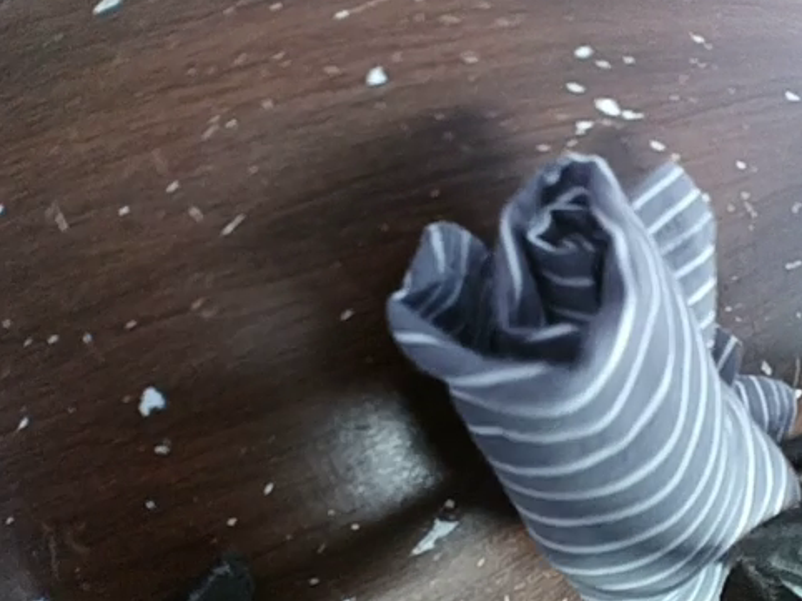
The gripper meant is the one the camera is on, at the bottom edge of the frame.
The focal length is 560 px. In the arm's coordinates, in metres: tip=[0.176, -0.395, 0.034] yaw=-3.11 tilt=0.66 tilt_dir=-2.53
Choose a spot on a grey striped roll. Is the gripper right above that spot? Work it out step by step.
Grey striped roll: pixel (583, 357)
Going straight down, the gripper lands at: (420, 540)
Gap right in the picture ≈ 0.009 m
Gap up in the picture ≈ 0.046 m
Picture right, in the arm's axes = (cos(yaw), sin(yaw)) = (cos(-3.11), sin(-3.11)) = (-1.000, -0.032)
Picture up, in the arm's axes = (-sin(yaw), cos(yaw)) = (0.032, -1.000)
Move = gap right × picture right + gap up × picture up = 0.009 × (-1.000, -0.032) + 0.046 × (0.032, -1.000) = (-0.008, -0.046) m
Target = tip + move = (0.176, -0.395) + (-0.008, -0.046) = (0.168, -0.441) m
Distance to move = √((-0.008)² + (-0.046)²) = 0.047 m
Lined up (within 0.02 m)? 0.047 ≥ 0.02, so no
